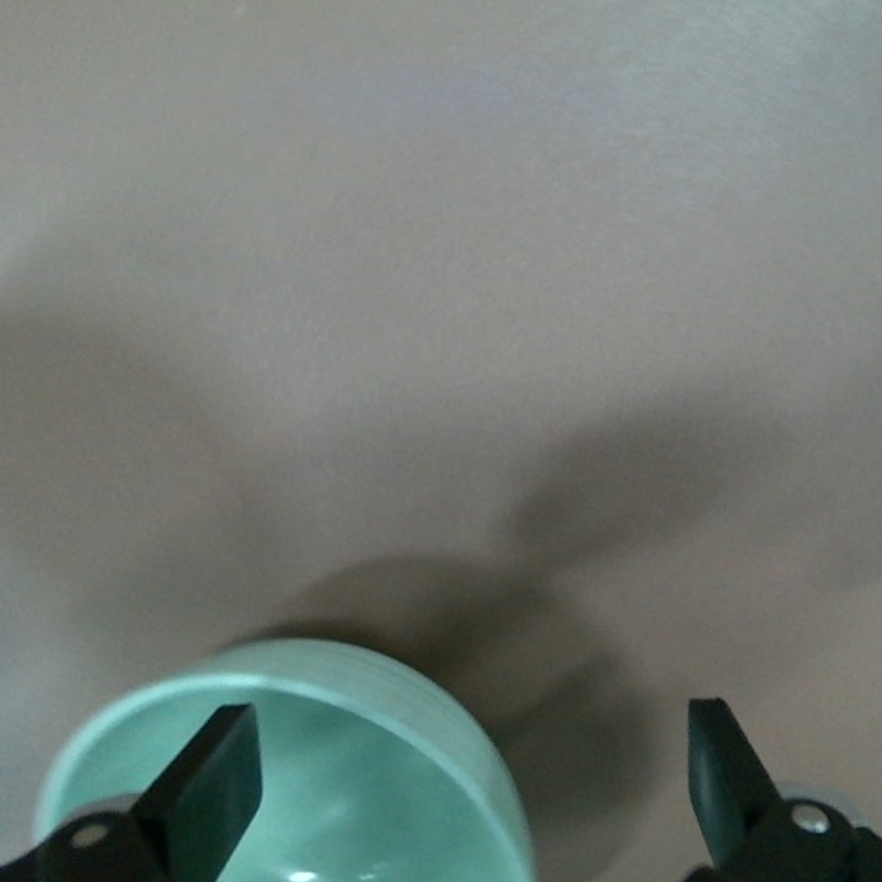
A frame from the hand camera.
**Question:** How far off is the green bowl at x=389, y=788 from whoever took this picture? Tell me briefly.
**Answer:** It's roughly 21.2 cm from the lens.

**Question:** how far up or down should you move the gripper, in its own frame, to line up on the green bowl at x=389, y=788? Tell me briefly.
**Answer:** Go 4.6 cm down.

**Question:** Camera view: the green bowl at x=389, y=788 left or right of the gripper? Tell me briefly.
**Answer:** Confirmed: left.

